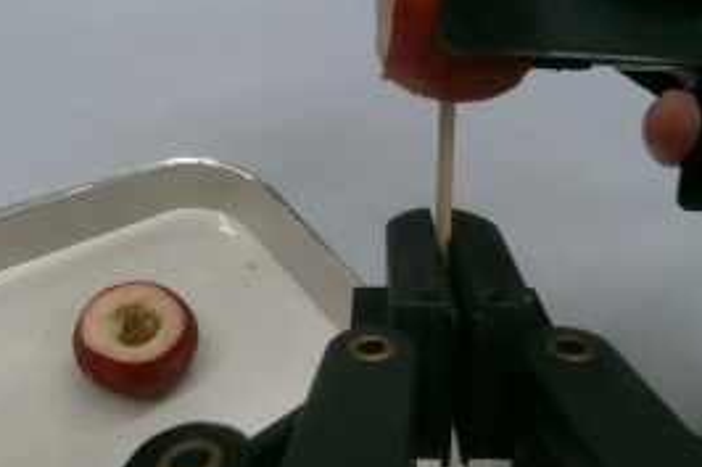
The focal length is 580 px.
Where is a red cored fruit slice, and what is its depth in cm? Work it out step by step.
Pixel: (138, 325)
Edge pixels: (135, 283), (135, 394)
Apparent size = 394 − 283 = 111 px
Real size ≈ 3.0 cm
Depth = focal length × real size ÷ apparent size = 580 × 3.0 ÷ 111 = 15.7 cm
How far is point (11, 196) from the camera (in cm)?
19.4
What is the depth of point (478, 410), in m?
0.07
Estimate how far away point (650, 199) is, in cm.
31.1
